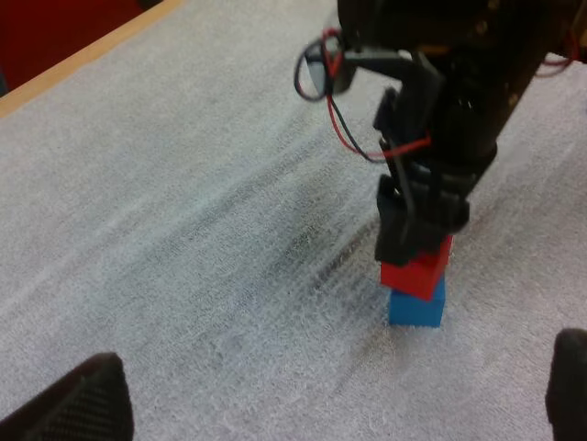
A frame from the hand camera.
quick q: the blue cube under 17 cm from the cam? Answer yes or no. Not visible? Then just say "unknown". No.
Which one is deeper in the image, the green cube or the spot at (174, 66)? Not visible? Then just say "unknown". unknown
